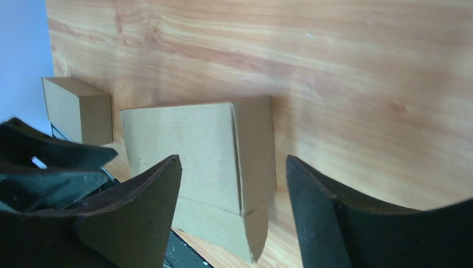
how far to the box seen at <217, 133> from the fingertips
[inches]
Roughly 1.8 in.
